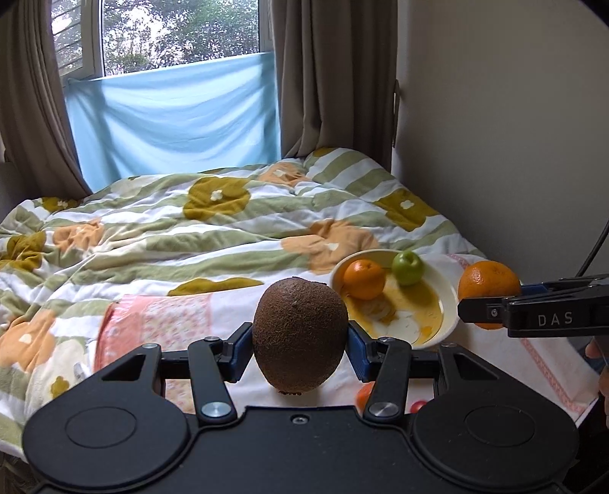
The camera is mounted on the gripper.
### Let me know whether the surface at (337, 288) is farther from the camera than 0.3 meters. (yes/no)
Yes.

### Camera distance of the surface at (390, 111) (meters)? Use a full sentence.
The camera sees the surface at (390, 111) at a depth of 1.269 meters.

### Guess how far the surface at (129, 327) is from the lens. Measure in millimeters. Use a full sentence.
Looking through the camera, the surface at (129, 327) is about 369 millimeters away.

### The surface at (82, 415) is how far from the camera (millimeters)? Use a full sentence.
Measured from the camera, the surface at (82, 415) is 47 millimeters away.

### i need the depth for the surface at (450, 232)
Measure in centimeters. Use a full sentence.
The camera is separated from the surface at (450, 232) by 78.9 centimeters.

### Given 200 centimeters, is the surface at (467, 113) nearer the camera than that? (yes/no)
Yes.

